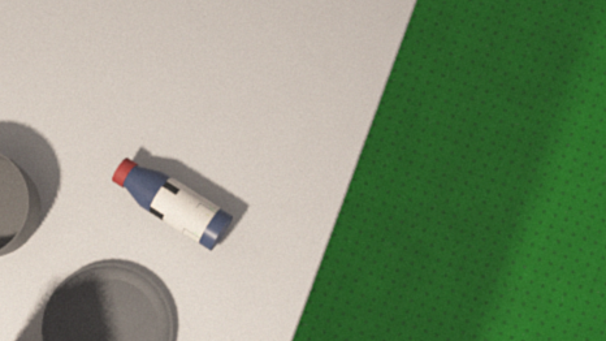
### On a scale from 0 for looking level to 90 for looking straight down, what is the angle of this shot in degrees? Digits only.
82

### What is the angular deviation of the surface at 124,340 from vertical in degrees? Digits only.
90

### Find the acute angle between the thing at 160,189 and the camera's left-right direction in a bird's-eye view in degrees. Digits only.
32

